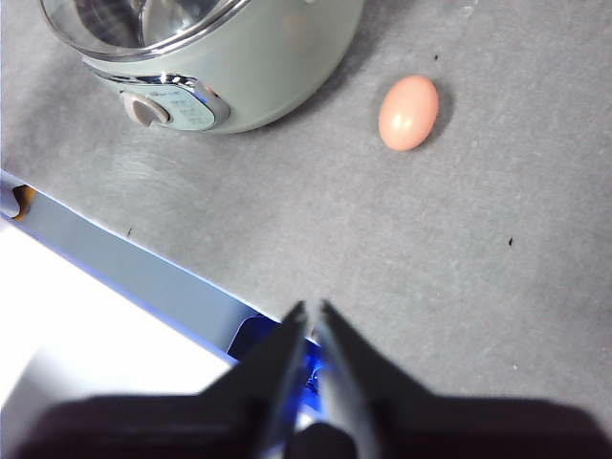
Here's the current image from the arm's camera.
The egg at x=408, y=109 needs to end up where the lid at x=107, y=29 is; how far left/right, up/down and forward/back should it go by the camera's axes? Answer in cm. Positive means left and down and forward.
+24.5, -7.9, +4.3
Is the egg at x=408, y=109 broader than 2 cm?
yep
